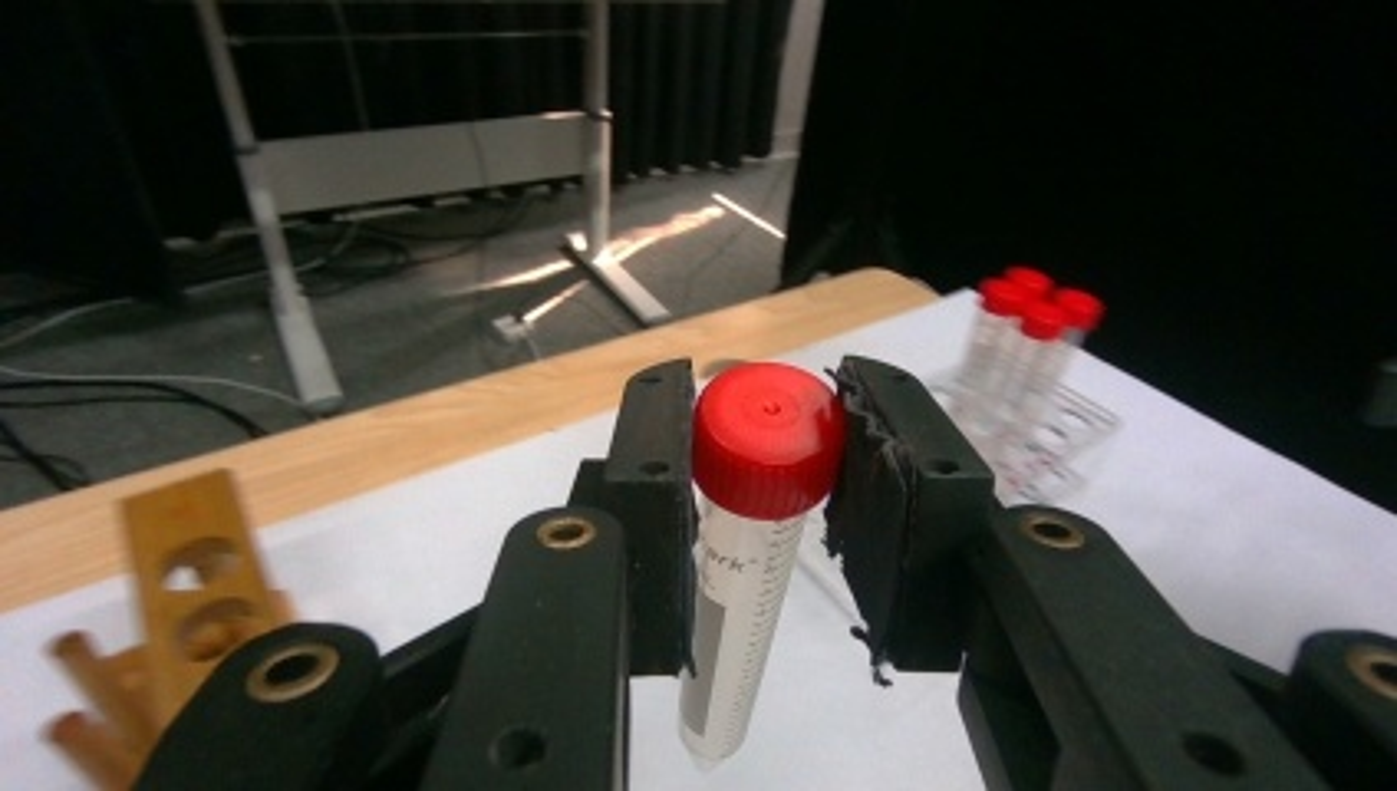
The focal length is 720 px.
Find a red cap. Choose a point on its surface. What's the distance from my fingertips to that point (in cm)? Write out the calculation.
Where the fingertips would meet: pixel (759, 444), depth: about 11.4 cm
Red cap: pixel (769, 413), depth: about 8.6 cm
Ahead = object depth - fingertip depth = 8.6 - 11.4 = -2.8 cm
Right of the fingertips: about -0.1 cm
Down from the fingertips: about -0.6 cm
Total distance = sqrt(ahead^2 + right^2 + down^2) = sqrt((-2.8)^2 + (-0.1)^2 + (-0.6)^2) = 2.9 cm
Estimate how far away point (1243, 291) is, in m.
0.901
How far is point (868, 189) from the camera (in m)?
1.502
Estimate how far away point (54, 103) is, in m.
1.185
